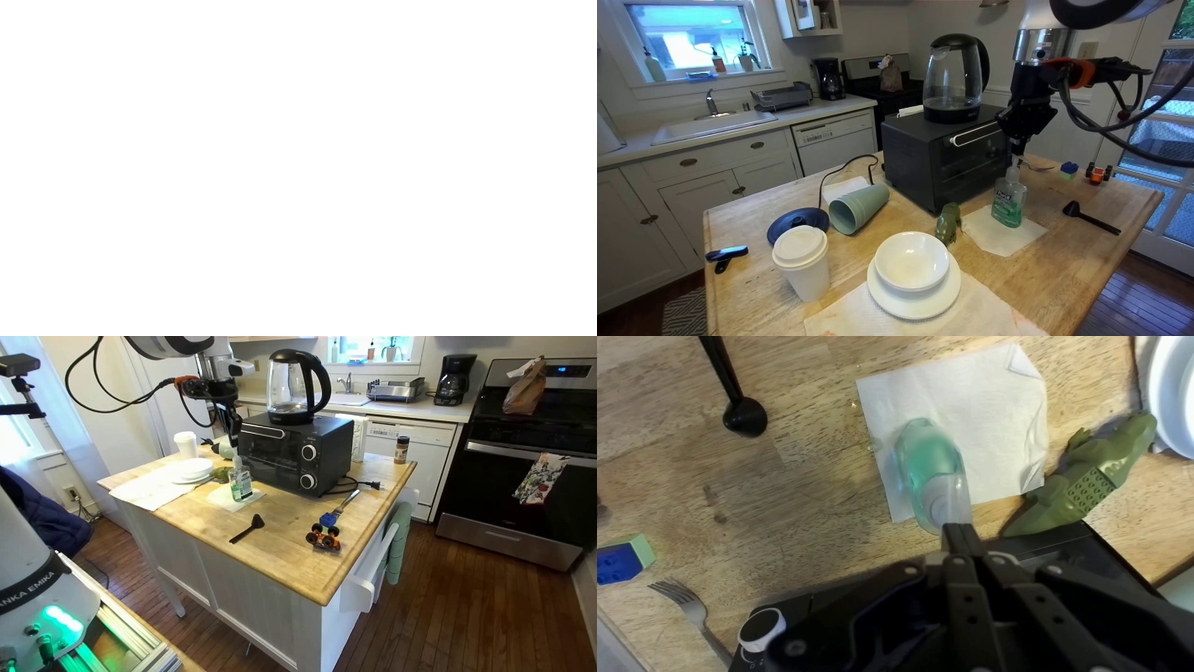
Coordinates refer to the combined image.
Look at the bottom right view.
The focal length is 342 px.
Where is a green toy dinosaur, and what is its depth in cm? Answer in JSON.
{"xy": [1082, 480], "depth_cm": 29.4}
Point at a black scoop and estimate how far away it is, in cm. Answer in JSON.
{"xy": [744, 416], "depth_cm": 29.3}
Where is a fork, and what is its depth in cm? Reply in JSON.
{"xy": [693, 609], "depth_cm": 39.4}
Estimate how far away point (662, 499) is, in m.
0.345
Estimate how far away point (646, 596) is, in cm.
38.9
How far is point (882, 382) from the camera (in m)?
0.306
